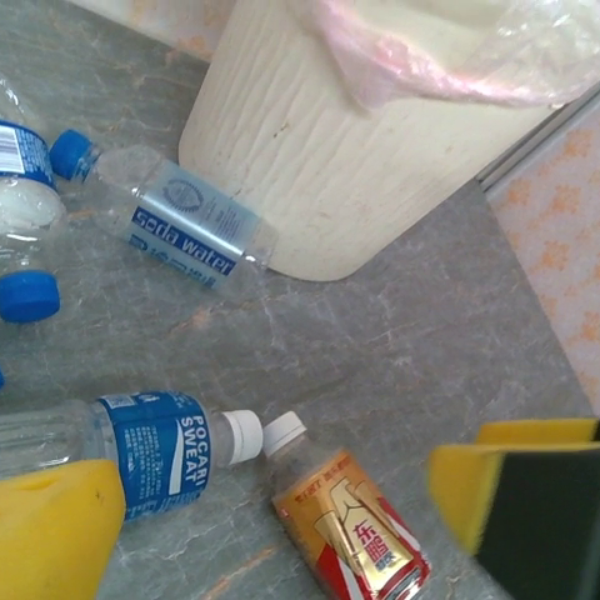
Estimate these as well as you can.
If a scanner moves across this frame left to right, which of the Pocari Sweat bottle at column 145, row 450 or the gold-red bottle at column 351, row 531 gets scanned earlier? The Pocari Sweat bottle.
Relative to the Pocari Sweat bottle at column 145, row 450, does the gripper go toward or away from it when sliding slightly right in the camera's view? Away from.
